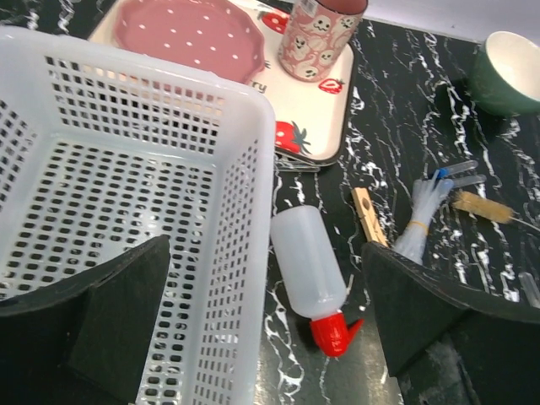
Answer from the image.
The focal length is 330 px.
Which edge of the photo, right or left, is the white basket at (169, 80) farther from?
right
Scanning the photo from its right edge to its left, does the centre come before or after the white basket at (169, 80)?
before
